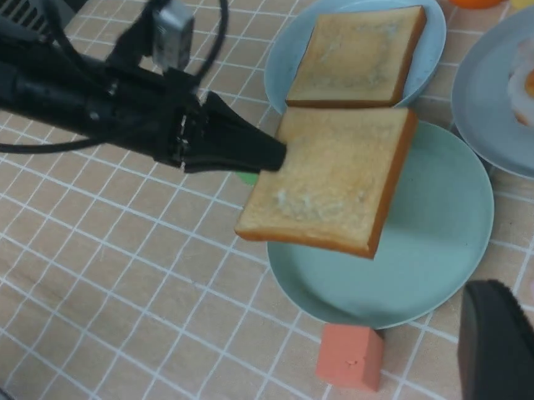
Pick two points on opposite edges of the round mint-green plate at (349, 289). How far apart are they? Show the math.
True size: about 17.5 cm
Opposite edges: (306, 312), (484, 170)
Size in pixels = sqrt((484 - 306)^2 + (312 - 170)^2) = 228 px
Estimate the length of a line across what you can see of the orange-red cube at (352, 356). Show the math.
True size: about 4.4 cm
Opposite edges: (319, 352), (381, 360)
Size in pixels = sqrt((381 - 319)^2 + (360 - 352)^2) = 63 px
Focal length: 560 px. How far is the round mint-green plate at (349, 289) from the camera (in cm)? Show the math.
Depth = focal length * true size / size in pixels = 560 * 17.5 / 228 = 43.0 cm
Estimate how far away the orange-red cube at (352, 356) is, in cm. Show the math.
Depth = focal length * true size / size in pixels = 560 * 4.4 / 63 = 39.1 cm
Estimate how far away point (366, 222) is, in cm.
35.7
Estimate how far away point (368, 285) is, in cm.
43.7
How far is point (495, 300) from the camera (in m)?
0.099
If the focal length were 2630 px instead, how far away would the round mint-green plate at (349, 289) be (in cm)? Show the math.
Depth = focal length * true size / size in pixels = 2630 * 17.5 / 228 = 201.9 cm
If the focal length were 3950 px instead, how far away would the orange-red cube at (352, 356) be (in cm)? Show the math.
Depth = focal length * true size / size in pixels = 3950 * 4.4 / 63 = 275.9 cm
